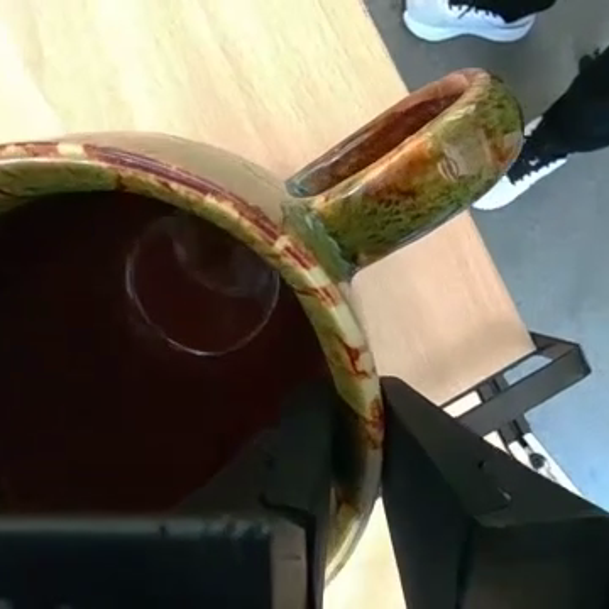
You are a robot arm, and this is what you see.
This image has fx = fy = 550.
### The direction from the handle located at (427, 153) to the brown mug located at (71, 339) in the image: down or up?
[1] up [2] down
[2] down

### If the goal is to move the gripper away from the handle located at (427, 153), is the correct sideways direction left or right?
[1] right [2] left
[2] left

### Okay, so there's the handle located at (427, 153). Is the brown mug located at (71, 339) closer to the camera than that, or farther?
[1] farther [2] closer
[1] farther

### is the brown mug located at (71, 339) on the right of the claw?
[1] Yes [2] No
[2] No

